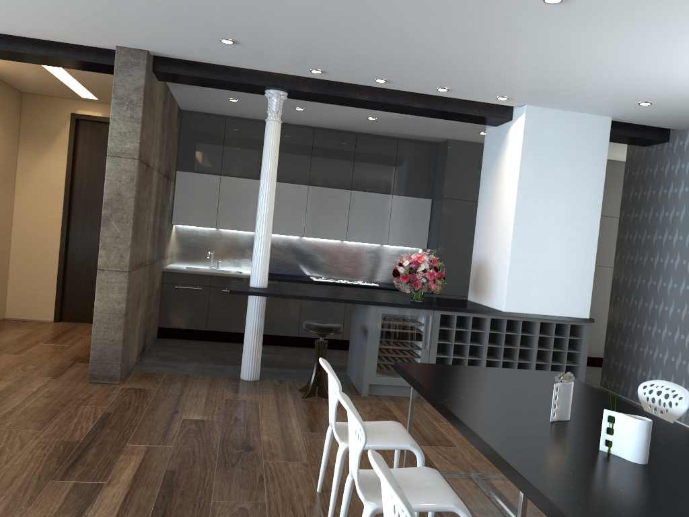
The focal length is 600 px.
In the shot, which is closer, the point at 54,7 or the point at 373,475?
the point at 373,475

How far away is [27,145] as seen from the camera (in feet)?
25.8

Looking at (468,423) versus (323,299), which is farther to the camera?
(323,299)

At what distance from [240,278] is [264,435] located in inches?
141

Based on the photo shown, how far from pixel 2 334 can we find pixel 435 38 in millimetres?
5937

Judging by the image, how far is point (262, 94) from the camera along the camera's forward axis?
6116mm

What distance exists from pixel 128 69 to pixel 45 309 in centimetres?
418

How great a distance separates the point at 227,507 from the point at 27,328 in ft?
17.6

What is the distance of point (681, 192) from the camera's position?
6.23 m

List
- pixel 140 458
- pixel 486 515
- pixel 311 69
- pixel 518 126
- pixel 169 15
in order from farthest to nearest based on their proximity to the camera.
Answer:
pixel 518 126
pixel 311 69
pixel 169 15
pixel 140 458
pixel 486 515

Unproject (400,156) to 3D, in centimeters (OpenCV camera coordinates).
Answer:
(79, -144, 844)

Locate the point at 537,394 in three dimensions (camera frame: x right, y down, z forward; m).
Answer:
(1.10, 0.78, 3.42)

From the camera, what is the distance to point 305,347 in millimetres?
7988

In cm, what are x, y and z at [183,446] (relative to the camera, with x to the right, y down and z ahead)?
(-109, 128, 405)

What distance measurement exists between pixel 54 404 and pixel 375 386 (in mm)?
2862

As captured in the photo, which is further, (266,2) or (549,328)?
(549,328)

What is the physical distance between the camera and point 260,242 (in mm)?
5940

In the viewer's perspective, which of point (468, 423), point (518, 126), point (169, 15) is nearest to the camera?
point (468, 423)

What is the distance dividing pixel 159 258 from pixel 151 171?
4.74 ft

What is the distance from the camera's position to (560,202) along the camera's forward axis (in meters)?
6.00

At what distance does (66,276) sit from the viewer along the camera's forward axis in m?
8.11

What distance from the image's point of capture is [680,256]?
615 cm

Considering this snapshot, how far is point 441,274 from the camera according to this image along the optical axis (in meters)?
6.12
